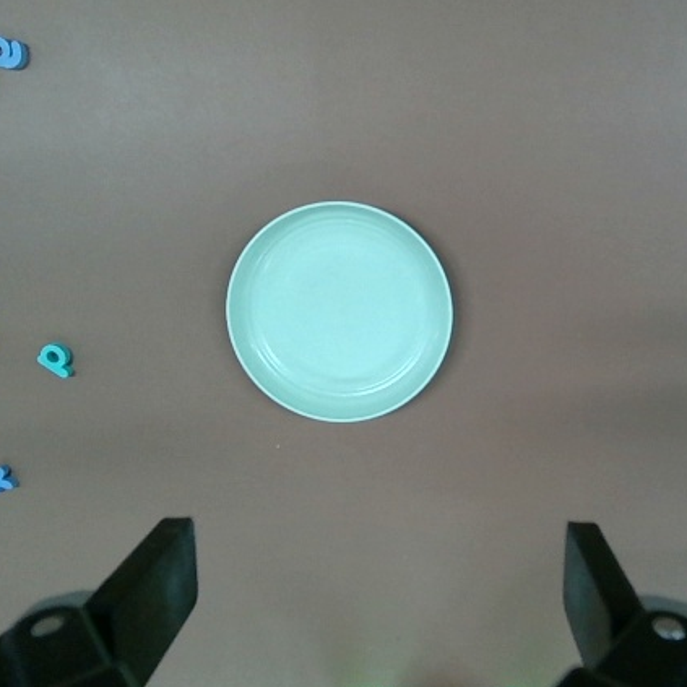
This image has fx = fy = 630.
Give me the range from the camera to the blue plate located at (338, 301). Approximately 22.5 in.
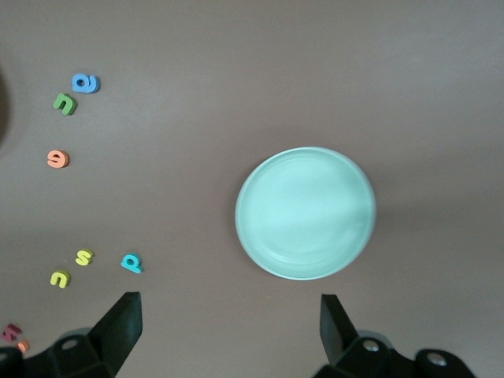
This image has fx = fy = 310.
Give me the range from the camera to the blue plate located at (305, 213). Approximately 18.1 in.
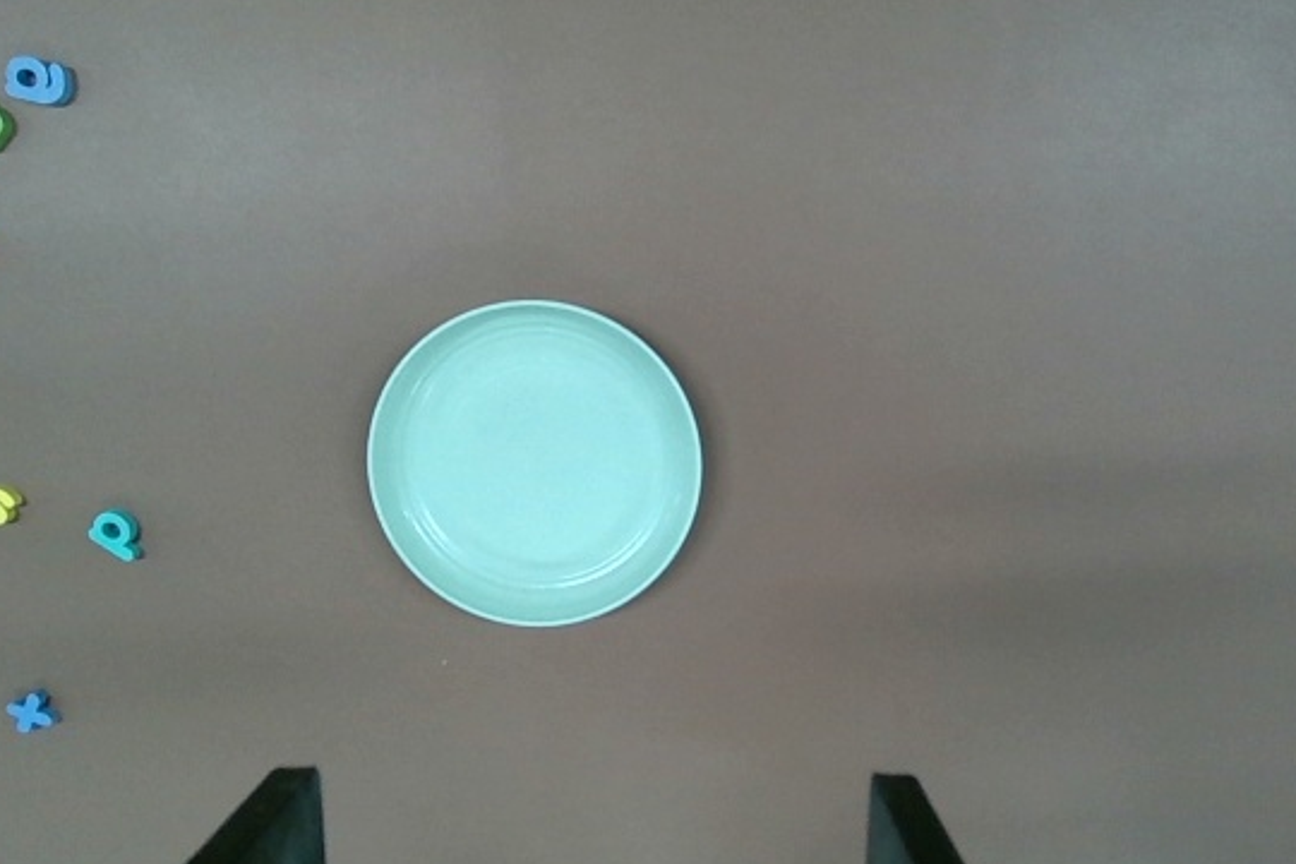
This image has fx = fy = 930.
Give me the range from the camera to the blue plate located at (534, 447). Approximately 22.5 in.
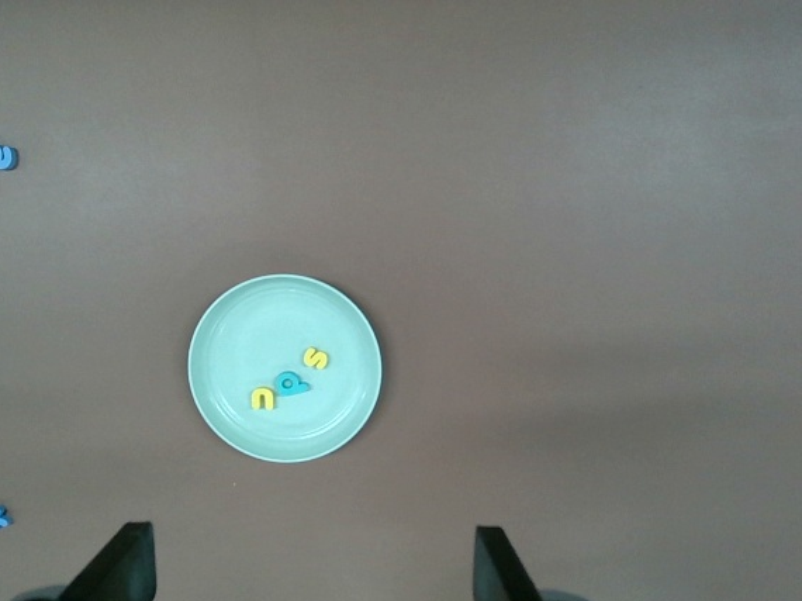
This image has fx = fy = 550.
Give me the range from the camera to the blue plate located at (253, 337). Approximately 22.6 in.
